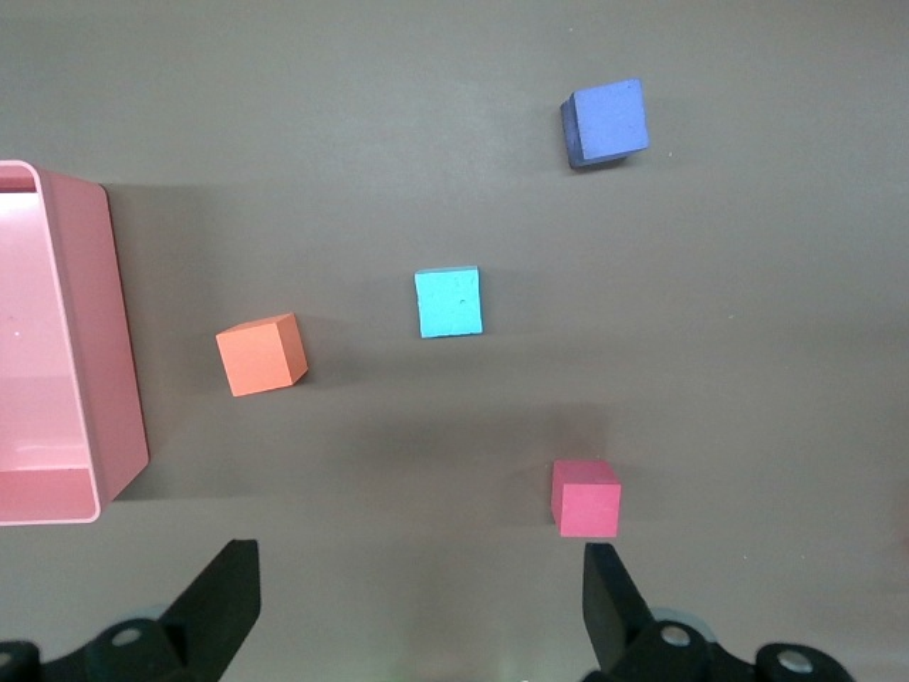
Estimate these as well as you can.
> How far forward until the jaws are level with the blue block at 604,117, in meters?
The approach-axis offset between the TCP and the blue block at 604,117 is 0.332 m.
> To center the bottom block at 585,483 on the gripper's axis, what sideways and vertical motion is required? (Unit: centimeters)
The sideways and vertical offset from the gripper's axis to the bottom block at 585,483 is 13.7 cm to the right and 10.9 cm down.
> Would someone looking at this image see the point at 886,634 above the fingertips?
No.
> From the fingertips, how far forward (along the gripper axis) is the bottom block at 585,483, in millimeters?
The fingertips would draw even with the bottom block at 585,483 after a forward move of 381 mm.
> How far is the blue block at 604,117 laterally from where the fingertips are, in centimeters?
The side offset from the fingertips to the blue block at 604,117 works out to 13.5 cm to the right.
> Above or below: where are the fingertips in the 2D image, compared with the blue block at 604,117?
The fingertips appear below the blue block at 604,117 in the 2D image.
